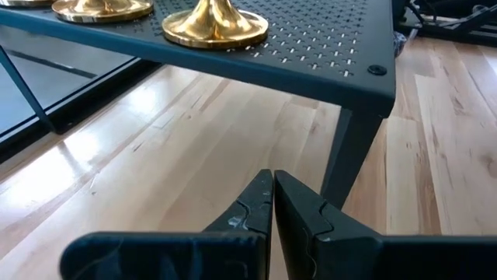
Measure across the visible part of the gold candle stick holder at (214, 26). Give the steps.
Real size ≈ 6.3 cm
Opposite edges: (162, 24), (268, 24)
Size in pixels = 268 − 162 = 106 px
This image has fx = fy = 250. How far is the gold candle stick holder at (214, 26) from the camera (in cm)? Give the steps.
Depth = focal length × real size / size in pixels = 250 × 6.3 / 106 = 14.9 cm
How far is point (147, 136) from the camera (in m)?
0.28
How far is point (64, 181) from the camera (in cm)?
23.2
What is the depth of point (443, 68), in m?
0.43
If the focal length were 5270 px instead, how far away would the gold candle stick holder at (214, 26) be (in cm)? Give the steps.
Depth = focal length × real size / size in pixels = 5270 × 6.3 / 106 = 313.2 cm
